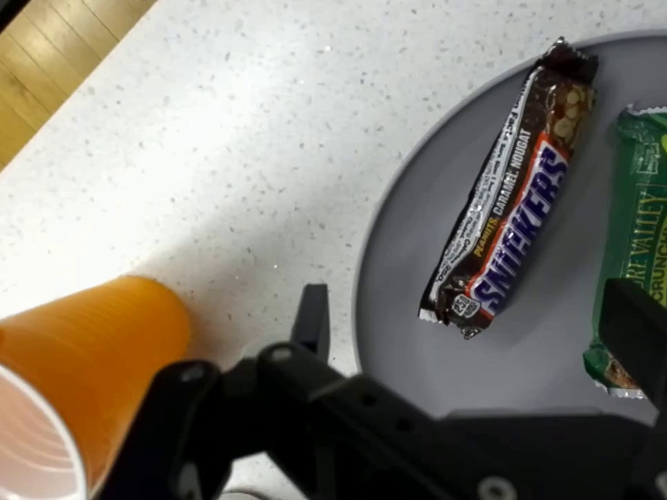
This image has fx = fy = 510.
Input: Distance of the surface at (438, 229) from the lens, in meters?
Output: 0.249 meters, roughly.
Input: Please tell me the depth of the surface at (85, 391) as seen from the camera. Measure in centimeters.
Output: It's about 18.4 centimeters away.
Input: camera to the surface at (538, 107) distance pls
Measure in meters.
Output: Close to 0.203 meters.
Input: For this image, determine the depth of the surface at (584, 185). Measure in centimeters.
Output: About 23.3 centimeters from the camera.
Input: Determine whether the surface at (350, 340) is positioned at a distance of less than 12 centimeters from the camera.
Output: Nope.
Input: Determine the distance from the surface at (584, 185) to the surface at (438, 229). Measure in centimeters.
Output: Straight line: 7.2 centimeters.
